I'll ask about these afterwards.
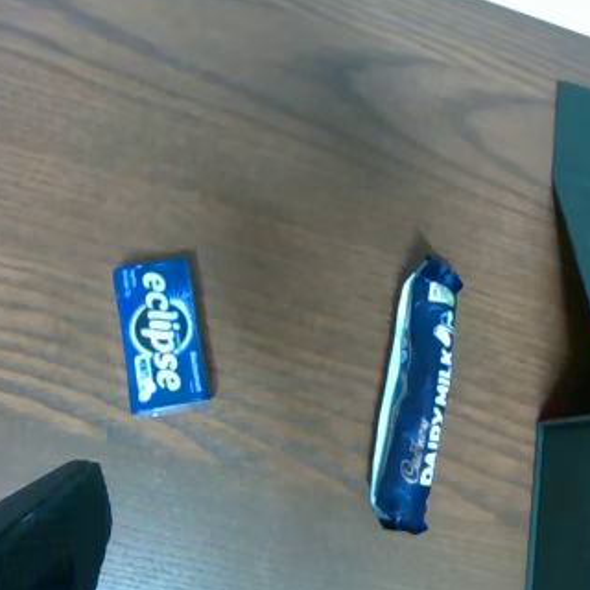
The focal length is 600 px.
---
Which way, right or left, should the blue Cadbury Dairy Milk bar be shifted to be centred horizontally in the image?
left
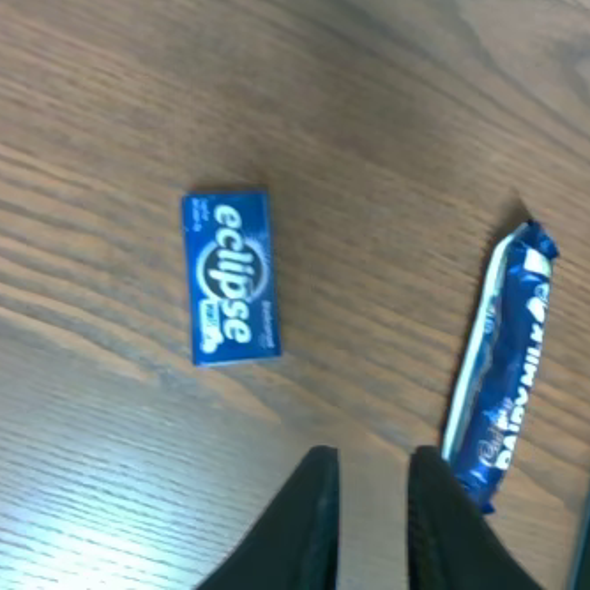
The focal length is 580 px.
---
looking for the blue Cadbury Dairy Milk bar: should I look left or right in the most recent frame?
right
